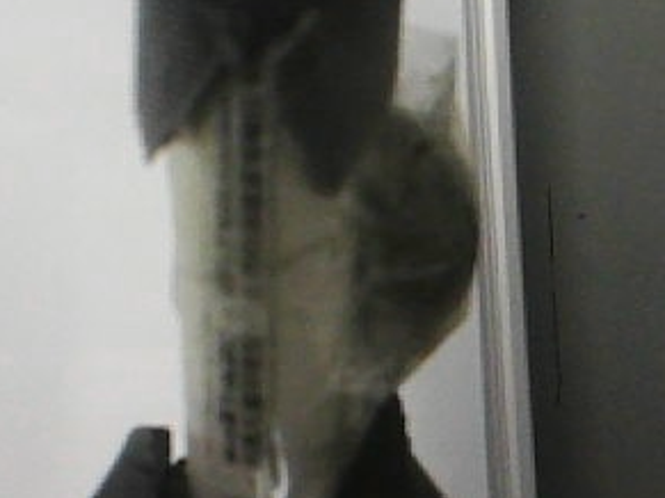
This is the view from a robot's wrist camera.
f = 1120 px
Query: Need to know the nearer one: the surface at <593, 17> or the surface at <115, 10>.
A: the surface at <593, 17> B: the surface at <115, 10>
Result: B
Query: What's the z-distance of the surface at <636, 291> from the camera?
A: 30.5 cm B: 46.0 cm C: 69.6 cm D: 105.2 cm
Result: D
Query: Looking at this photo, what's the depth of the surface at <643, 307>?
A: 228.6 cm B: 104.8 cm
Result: B
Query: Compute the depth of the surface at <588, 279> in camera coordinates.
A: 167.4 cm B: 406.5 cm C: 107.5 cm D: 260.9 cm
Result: C
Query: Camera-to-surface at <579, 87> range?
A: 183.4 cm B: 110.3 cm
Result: B
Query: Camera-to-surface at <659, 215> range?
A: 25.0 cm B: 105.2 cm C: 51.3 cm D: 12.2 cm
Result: B
